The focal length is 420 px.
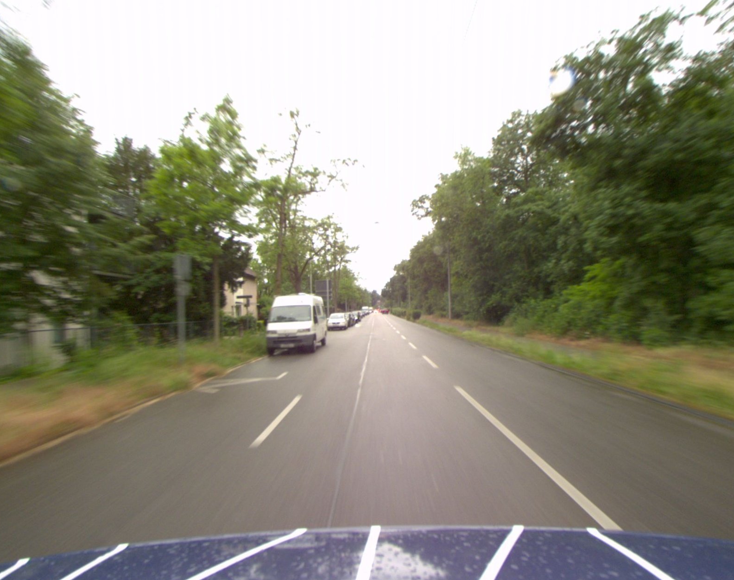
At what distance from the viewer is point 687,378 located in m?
7.15

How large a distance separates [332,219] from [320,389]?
73.9 feet

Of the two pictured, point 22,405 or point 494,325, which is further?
point 494,325

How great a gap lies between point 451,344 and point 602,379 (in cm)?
1098

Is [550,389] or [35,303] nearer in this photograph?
[550,389]

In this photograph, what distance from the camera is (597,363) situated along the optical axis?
1068cm

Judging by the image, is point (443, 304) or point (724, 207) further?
point (443, 304)

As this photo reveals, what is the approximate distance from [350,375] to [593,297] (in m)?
16.6

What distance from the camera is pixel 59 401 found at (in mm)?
7107

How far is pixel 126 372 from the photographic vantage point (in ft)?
30.0

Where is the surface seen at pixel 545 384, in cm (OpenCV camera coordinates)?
(412, 217, 946)

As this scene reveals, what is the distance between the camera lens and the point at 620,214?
57.4ft

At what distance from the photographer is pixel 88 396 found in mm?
7962

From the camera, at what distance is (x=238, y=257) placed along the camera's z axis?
2510cm

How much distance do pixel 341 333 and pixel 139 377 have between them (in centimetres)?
2295

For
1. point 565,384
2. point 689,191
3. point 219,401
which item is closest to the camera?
point 219,401

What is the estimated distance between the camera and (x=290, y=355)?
55.6ft

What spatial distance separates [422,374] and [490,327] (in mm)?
25377

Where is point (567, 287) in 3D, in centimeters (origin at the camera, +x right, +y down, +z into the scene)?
(1439, -14, 2976)

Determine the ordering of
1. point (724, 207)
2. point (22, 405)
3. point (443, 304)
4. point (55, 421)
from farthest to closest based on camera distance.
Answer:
point (443, 304)
point (724, 207)
point (22, 405)
point (55, 421)

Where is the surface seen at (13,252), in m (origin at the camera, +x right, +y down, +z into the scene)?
(-9.04, -0.93, 11.12)

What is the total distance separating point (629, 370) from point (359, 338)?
56.5 feet

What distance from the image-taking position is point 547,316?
27.1 metres
